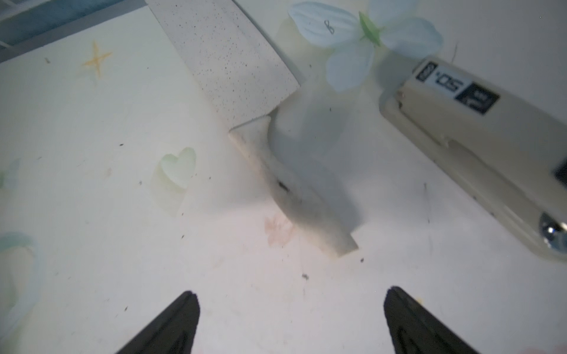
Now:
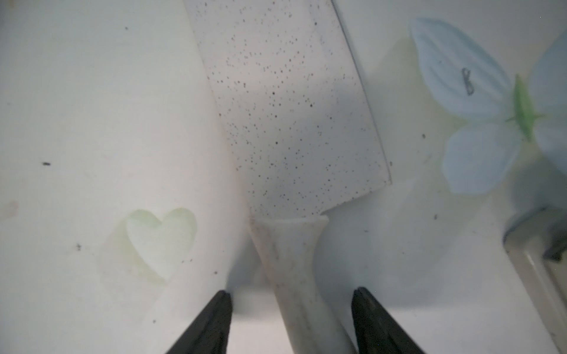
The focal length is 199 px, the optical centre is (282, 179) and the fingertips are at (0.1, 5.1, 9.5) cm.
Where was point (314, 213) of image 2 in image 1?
[262, 116]
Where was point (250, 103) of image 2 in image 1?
[216, 77]
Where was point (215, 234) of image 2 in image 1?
[207, 156]
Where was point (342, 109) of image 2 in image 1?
[262, 60]
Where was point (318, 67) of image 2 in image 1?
[244, 46]
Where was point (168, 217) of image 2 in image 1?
[181, 154]
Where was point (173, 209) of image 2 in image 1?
[182, 149]
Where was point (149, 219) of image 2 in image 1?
[172, 158]
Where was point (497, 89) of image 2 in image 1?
[349, 24]
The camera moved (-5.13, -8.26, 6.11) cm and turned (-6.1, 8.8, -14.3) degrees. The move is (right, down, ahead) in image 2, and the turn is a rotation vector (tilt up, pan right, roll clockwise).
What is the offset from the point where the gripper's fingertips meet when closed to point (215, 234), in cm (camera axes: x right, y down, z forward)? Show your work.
Match in image 1: (207, 156)
Lens distortion: small
Without the rotation = (207, 156) rotated by (6.1, -8.8, 14.3) degrees = (179, 108)
Disparity in y = 108 − 234 = -126 px
Pixels from centre = 108 − 179 = -71 px
Depth = (focal length × move down − pixels from centre × move ahead) / disparity = (199 × (-8.26) − (-71) × 6.11) / (-126) = (-1643.74 − (-433.81)) / (-126) = -1209.93 / (-126) = 9.6 cm
Right of the camera ≈ -3.2 cm
Down from the camera ≈ 2.5 cm
Offset = (right, down, depth) − fingertips = (-3.2, 2.5, 9.6) − (0.1, 5.1, 9.5) = (-3.3, -2.6, 0.1) cm
If I closed now, would that point be between the fingertips? no
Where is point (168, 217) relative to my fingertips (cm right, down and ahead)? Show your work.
Match in image 1: (181, 154)
Lens distortion: small
Without the rotation = (181, 154) rotated by (6.1, -8.8, 14.3) degrees = (149, 97)
Disparity in y = 97 − 217 = -120 px
Pixels from centre = 97 − 179 = -82 px
Depth = (focal length × move down − pixels from centre × move ahead) / disparity = (199 × (-8.26) − (-82) × 6.11) / (-120) = (-1643.74 − (-501.02)) / (-120) = -1142.72 / (-120) = 9.5 cm
Right of the camera = (x − centre x) × depth / focal length = (168 − 282) × 9.5 / 199 = -5.4 cm
Down from the camera = (y − centre y) × depth / focal length = (217 − 179) × 9.5 / 199 = 1.8 cm
Offset = (right, down, depth) − fingertips = (-5.4, 1.8, 9.5) − (0.1, 5.1, 9.5) = (-5.5, -3.3, 0.0) cm
If I closed now, would that point be between the fingertips? no
